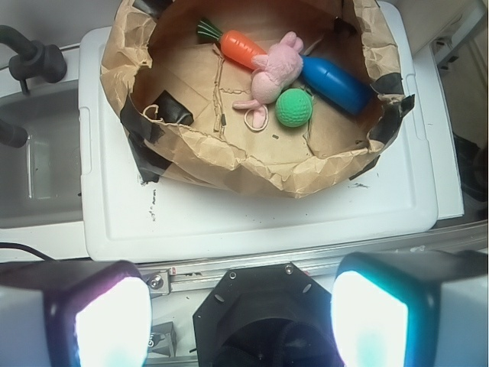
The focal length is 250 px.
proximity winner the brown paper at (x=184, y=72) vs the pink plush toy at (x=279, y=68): pink plush toy
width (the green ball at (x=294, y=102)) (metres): 0.039
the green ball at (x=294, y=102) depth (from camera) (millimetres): 262
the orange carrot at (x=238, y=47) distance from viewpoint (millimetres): 287
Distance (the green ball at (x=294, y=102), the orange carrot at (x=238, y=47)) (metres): 0.097
